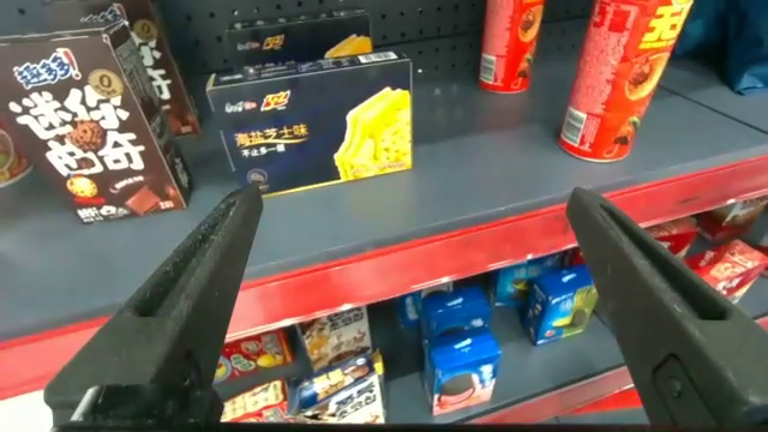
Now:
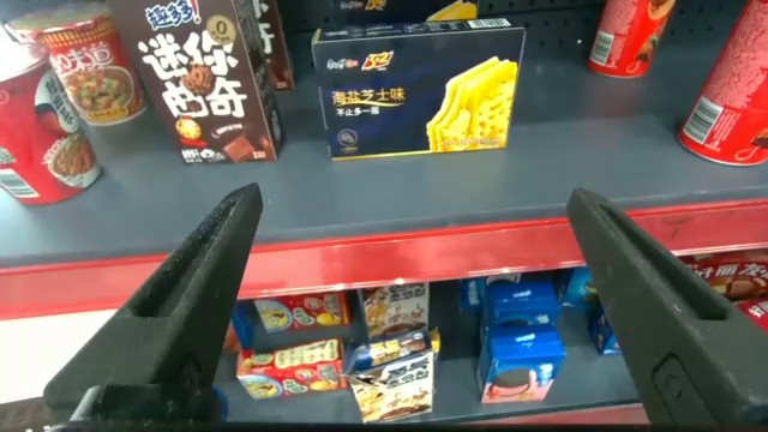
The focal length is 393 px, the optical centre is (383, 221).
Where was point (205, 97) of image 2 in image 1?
[97, 153]
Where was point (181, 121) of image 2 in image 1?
[73, 180]
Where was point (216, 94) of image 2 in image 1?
[109, 148]
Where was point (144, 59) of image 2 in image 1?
[19, 120]
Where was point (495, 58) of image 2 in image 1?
[387, 88]
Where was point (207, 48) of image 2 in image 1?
[92, 103]
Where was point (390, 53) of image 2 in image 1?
[287, 92]
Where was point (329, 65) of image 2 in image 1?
[227, 109]
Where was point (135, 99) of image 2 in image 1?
[16, 160]
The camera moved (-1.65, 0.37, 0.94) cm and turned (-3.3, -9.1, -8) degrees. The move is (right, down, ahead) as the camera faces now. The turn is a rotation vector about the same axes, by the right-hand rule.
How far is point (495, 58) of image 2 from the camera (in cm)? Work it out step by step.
Match in image 1: (387, 88)
Lens distortion: small
Without the rotation = (387, 88) rotated by (3.3, 9.1, 8) degrees = (472, 66)
Shift in x = 472 - 495 = -23 px
Pixels from centre = 472 - 383 = 89 px
Depth = (focal length · move right - pixels from centre · move ahead) / shift = (393 · (-1.65) - 89 · 0.94) / (-23) = (-648.45 - 83.66) / (-23) = -732.11 / (-23) = 31.8 cm
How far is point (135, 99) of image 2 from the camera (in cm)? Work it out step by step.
Match in image 1: (16, 160)
Lens distortion: small
Without the rotation = (16, 160) rotated by (3.3, 9.1, 8) degrees = (126, 104)
Shift in x = 126 - 135 = -9 px, too small to triangulate
Depth ≈ 44.4 cm
